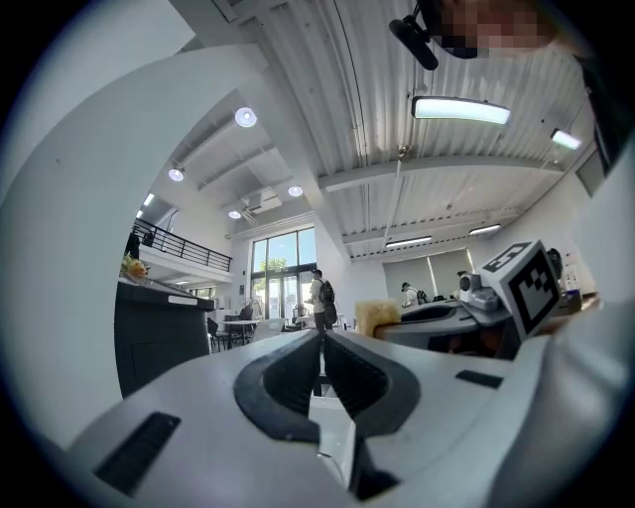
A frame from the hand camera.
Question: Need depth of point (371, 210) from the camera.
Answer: 2681 millimetres

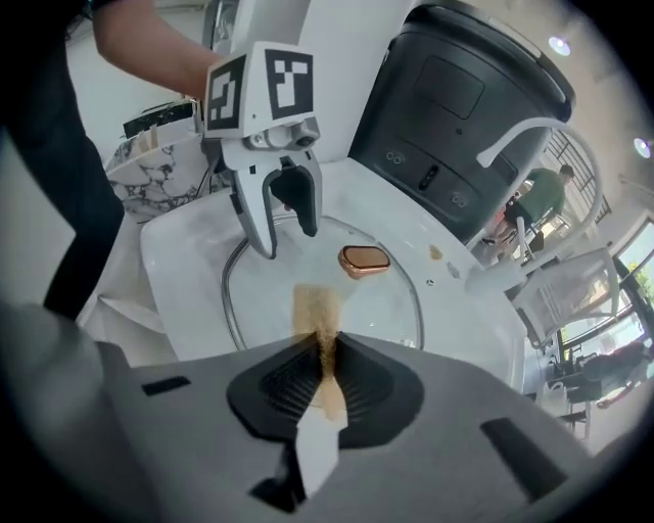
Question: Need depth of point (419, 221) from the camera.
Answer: 320 millimetres

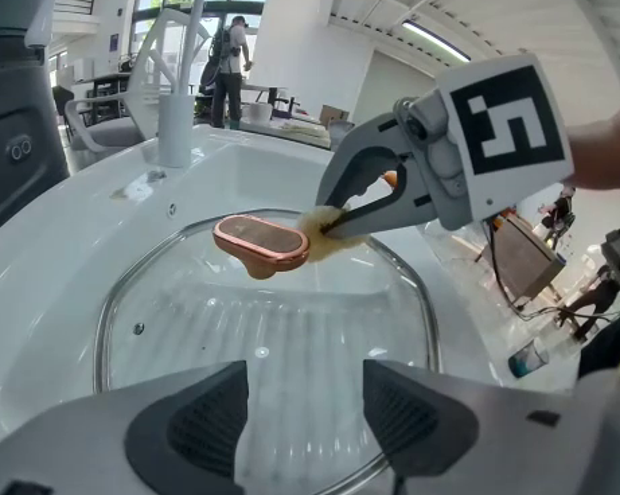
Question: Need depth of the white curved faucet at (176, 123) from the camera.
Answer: 246 millimetres

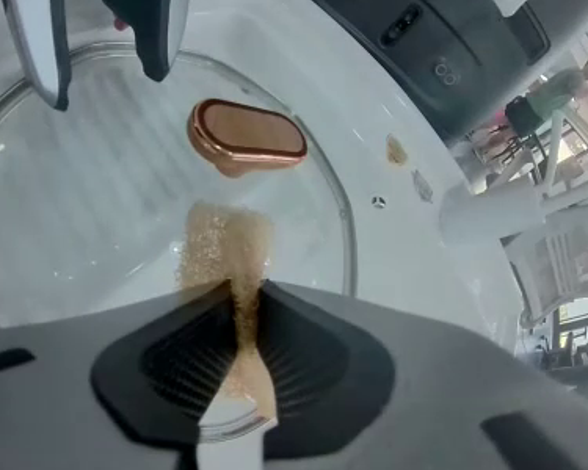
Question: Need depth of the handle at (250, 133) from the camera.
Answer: 109 millimetres

